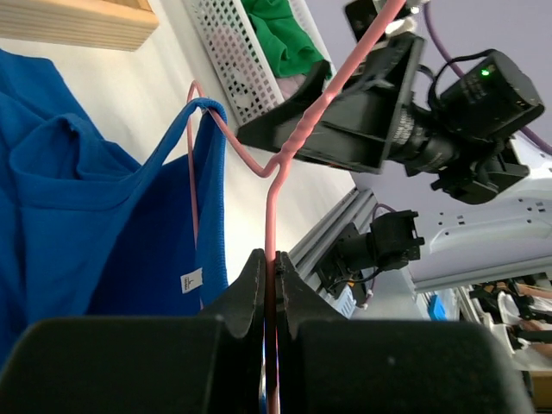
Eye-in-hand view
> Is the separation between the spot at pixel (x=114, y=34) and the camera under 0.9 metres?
Yes
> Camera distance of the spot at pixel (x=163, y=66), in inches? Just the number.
17.1
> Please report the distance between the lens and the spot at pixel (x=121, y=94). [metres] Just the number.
0.368
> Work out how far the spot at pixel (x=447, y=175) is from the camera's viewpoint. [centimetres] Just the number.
35.0
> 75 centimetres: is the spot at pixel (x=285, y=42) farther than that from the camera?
No
